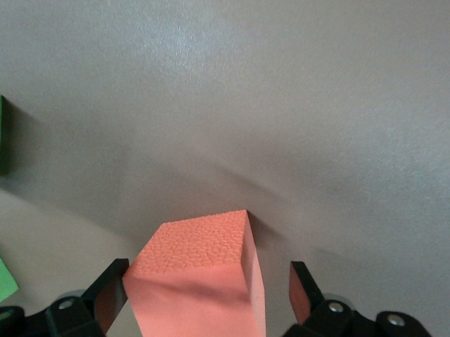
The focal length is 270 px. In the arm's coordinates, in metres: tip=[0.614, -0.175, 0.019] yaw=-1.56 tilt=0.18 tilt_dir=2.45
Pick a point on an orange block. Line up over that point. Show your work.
Orange block: at (200, 277)
Where the gripper would land: (210, 274)
Offset right in the image ≈ 0.002 m
Offset up in the image ≈ 0.020 m
Image right, in the arm's axes = (cos(yaw), sin(yaw)) = (cos(-1.56), sin(-1.56)) = (0.011, -1.000)
Image up, in the arm's axes = (-sin(yaw), cos(yaw)) = (1.000, 0.011)
Move = offset right × image right + offset up × image up = 0.002 × (0.011, -1.000) + 0.020 × (1.000, 0.011) = (0.020, -0.002) m
New position = tip + move = (0.614, -0.175) + (0.020, -0.002) = (0.634, -0.177) m
Length of the move = √(0.020² + (-0.002)²) = 0.02010 m
Lined up before moving (within 0.02 m)? 0.02010 ≥ 0.02, so no
